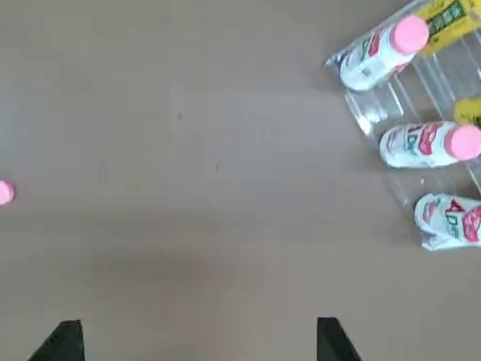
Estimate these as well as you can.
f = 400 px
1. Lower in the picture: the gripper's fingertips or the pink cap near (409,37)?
the gripper's fingertips
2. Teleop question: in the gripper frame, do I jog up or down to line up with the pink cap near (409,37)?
up
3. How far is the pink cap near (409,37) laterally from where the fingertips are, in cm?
21.7 centimeters right
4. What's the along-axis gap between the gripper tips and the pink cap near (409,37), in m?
0.316 meters
